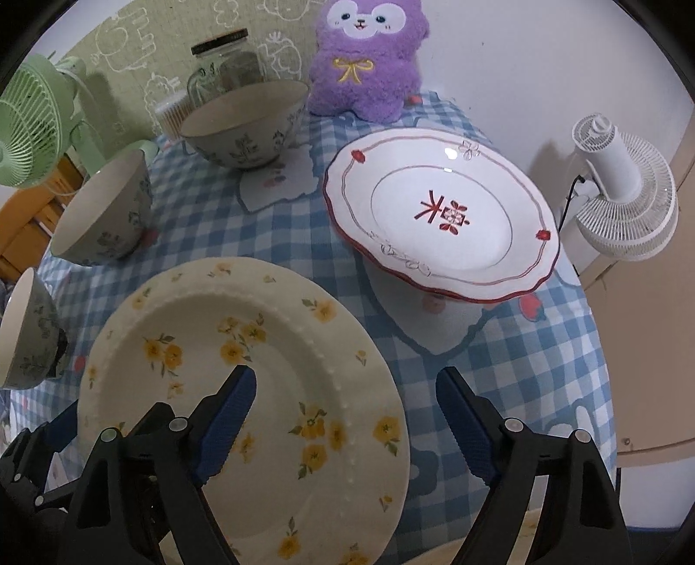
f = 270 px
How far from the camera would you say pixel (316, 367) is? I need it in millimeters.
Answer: about 120 mm
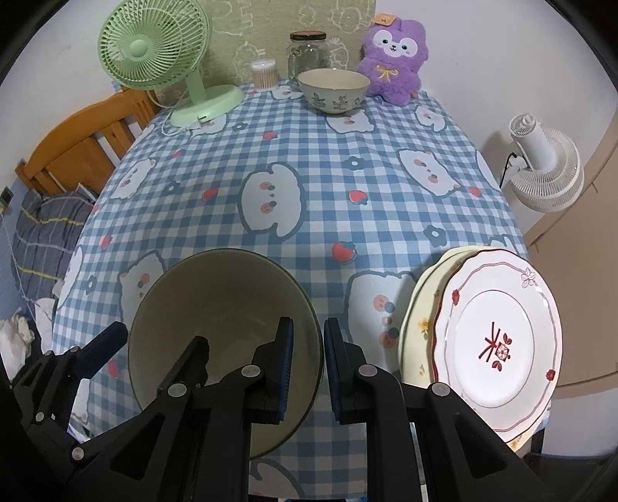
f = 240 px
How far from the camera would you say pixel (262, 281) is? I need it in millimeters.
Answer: about 142 mm
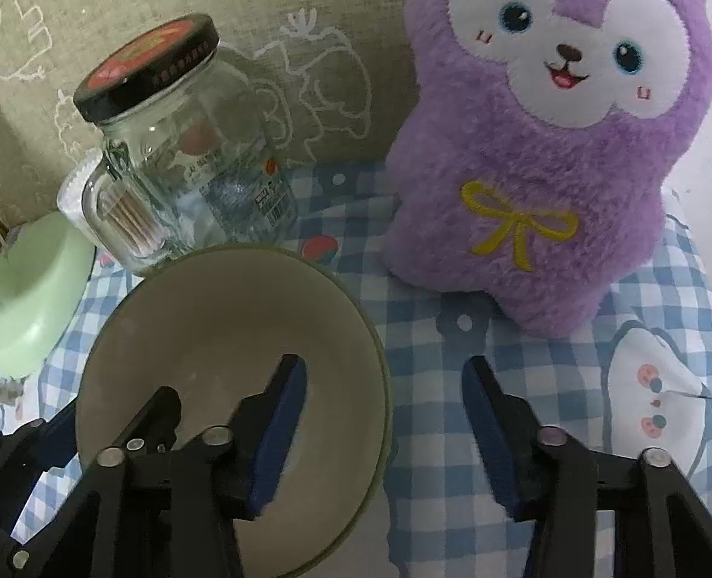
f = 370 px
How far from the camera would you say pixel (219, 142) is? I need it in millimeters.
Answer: about 147 mm
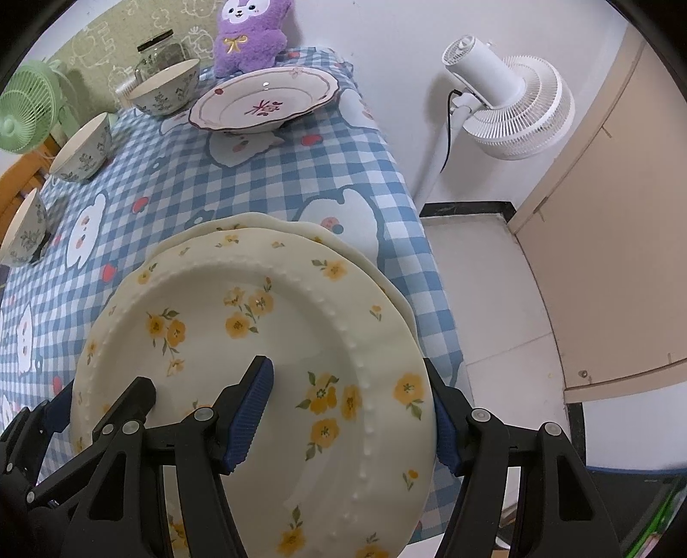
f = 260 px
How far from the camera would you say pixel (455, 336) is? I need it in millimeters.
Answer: about 162 mm
